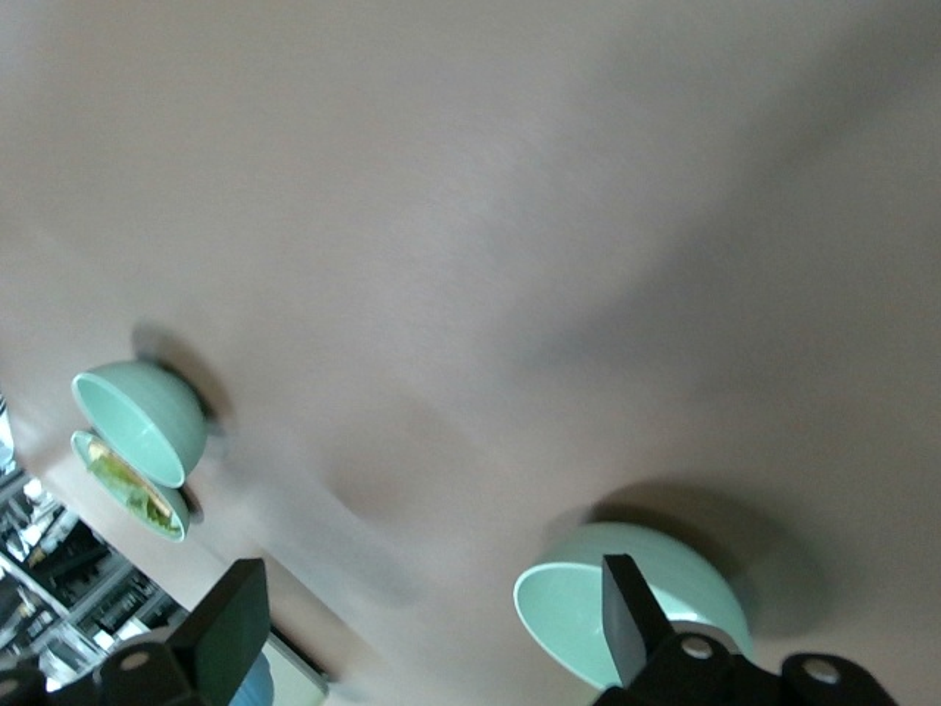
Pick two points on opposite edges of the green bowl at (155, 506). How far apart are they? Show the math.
True size: about 17.0 cm
Edges: (73, 449), (188, 527)
Apparent size = sqrt((188 - 73)^2 + (527 - 449)^2) = 139 px
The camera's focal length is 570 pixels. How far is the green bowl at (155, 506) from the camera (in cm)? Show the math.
Depth = focal length * true size / apparent size = 570 * 17.0 / 139 = 69.7 cm
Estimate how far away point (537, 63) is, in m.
0.212
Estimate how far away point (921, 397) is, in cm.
21.5
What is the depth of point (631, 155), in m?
0.215
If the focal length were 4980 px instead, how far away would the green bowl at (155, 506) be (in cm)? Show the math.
Depth = focal length * true size / apparent size = 4980 * 17.0 / 139 = 609.1 cm
